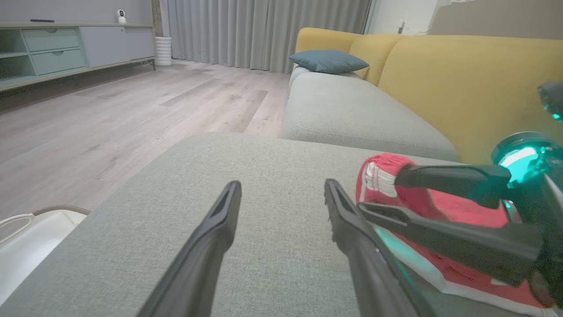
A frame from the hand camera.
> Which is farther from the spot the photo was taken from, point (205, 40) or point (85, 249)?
point (205, 40)
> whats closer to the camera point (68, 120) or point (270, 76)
point (68, 120)
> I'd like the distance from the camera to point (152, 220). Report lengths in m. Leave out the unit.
0.26
